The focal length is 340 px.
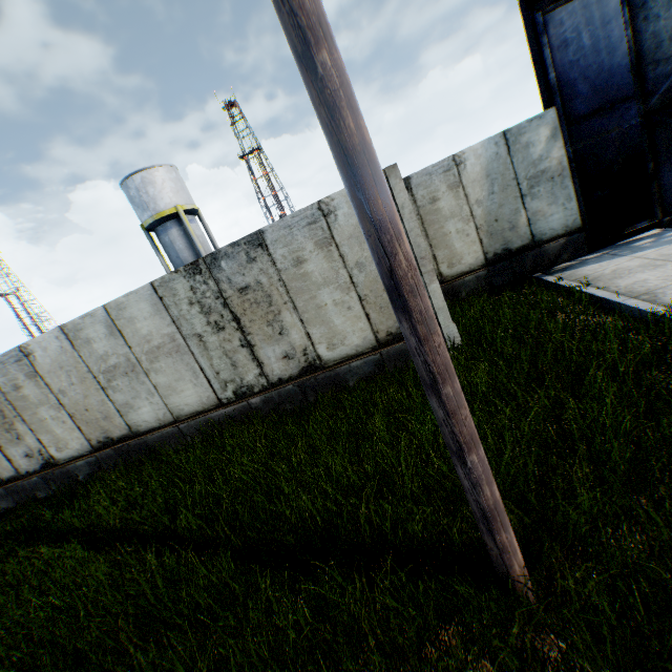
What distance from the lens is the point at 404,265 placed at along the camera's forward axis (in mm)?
1801

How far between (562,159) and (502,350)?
19.1 feet

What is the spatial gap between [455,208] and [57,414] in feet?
35.9

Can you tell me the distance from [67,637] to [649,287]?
9668mm

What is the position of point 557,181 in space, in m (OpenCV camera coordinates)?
(5.43, -3.81, 8.26)

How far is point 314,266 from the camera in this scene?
245 inches

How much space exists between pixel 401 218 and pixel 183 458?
583 cm

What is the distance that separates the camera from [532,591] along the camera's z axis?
2.43 m

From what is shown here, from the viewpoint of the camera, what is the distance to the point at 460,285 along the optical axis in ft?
30.3

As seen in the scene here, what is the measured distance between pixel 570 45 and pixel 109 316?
11.6 meters

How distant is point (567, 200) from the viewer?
8.37 m

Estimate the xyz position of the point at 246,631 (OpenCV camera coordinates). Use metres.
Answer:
(-0.79, 2.59, 2.95)

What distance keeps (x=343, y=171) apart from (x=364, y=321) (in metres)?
4.81

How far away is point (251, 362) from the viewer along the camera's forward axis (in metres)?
6.97

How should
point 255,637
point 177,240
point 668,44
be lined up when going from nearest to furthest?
point 255,637 → point 668,44 → point 177,240

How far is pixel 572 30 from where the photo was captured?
7352 millimetres

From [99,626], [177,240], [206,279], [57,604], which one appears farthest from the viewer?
[177,240]

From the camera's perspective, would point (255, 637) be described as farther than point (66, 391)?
No

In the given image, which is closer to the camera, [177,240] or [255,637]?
[255,637]

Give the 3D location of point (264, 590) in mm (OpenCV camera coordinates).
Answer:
(-693, 2453, 3236)

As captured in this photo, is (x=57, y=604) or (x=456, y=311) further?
(x=456, y=311)

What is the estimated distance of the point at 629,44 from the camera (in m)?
7.31

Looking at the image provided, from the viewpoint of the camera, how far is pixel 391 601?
2758 mm
